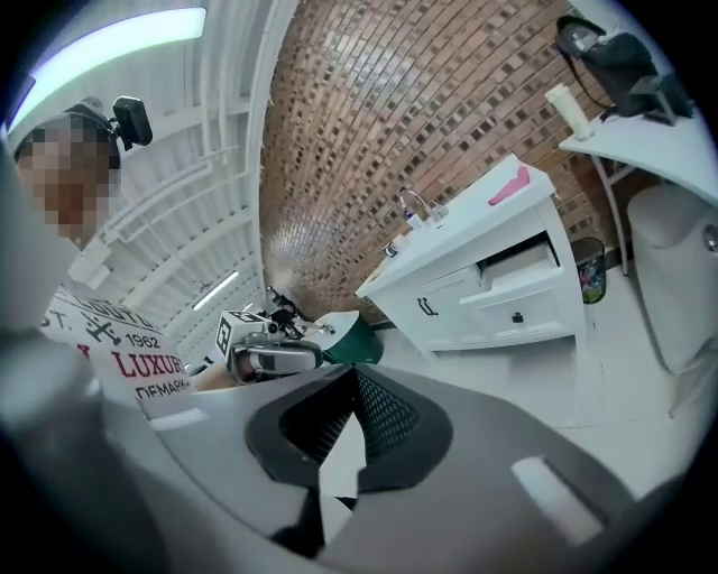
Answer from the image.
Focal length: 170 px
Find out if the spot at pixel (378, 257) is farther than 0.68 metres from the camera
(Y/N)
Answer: Y
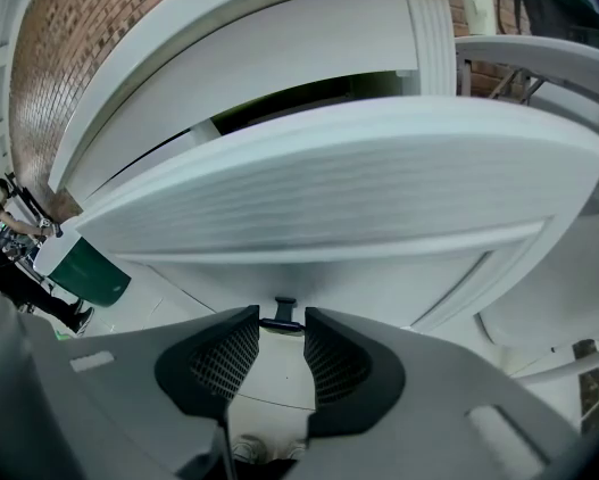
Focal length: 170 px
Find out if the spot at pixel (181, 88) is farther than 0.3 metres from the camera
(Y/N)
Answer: N
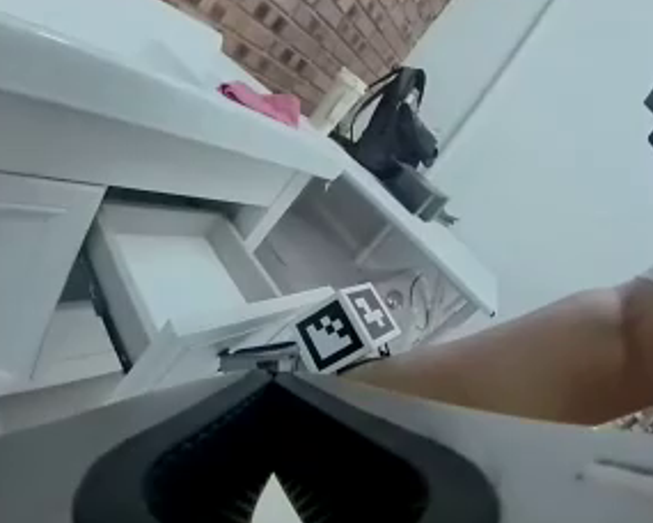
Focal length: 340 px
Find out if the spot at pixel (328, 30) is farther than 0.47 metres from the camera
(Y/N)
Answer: Y
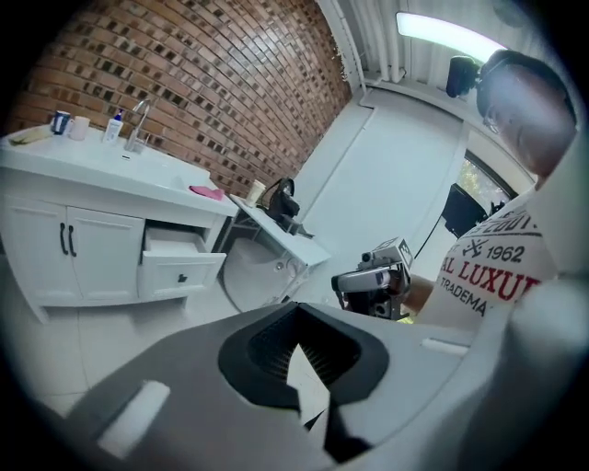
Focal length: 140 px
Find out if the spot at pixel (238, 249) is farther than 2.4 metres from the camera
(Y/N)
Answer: N
